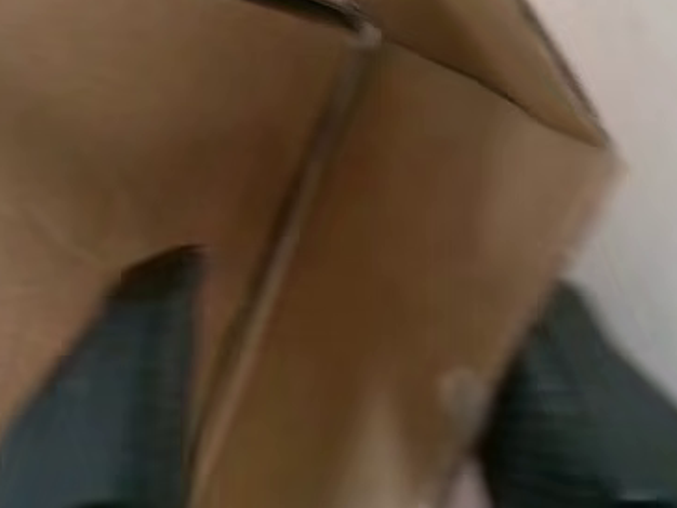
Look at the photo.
how far is point x=49, y=166 from point x=471, y=462 in real life
Round it.
6 centimetres

camera to point x=445, y=75 distance pls
Round it.
9 centimetres

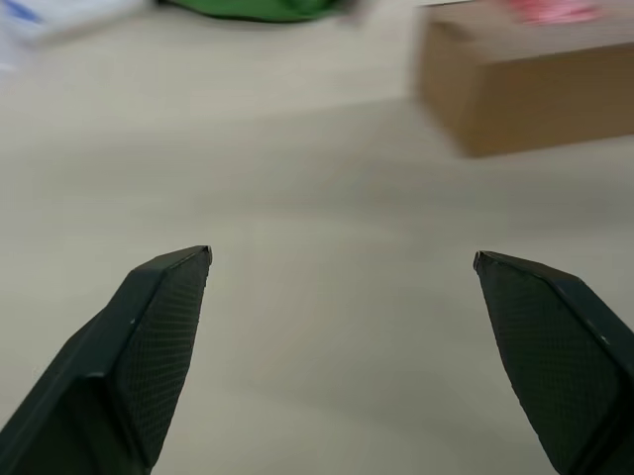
how far is point x=568, y=290 from point x=80, y=370 in real life
Round it.
8 centimetres

camera to point x=561, y=329 distance pls
Round it.
7 centimetres

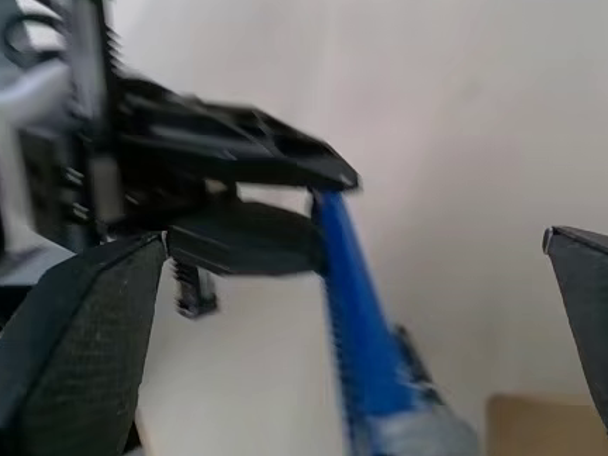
how far is point x=116, y=324 from point x=89, y=26 in real life
Round it.
10 centimetres

camera to point x=154, y=123 distance pls
Round it.
15 centimetres

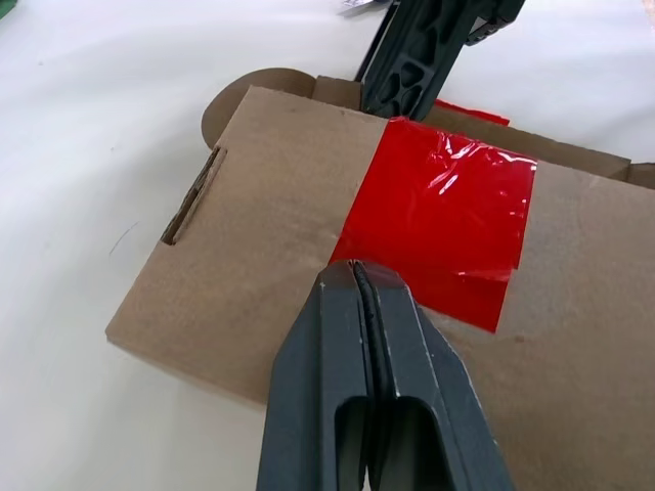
how far is point x=286, y=269 from point x=276, y=362 in real life
Round it.
4 centimetres

camera to point x=537, y=268 distance pls
Round it.
10 centimetres

